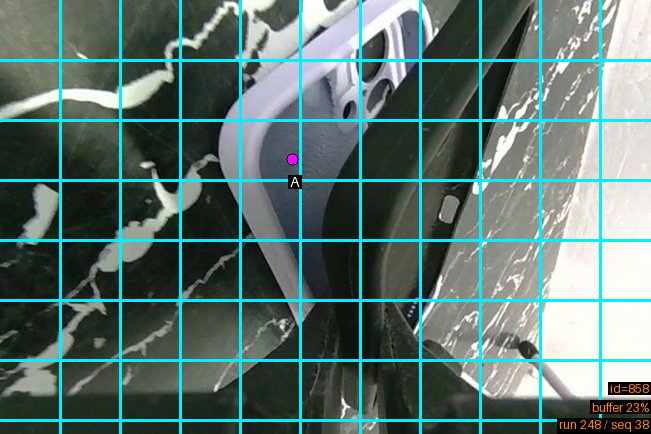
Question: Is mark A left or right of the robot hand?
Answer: left

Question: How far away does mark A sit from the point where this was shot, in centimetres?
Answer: 12.2

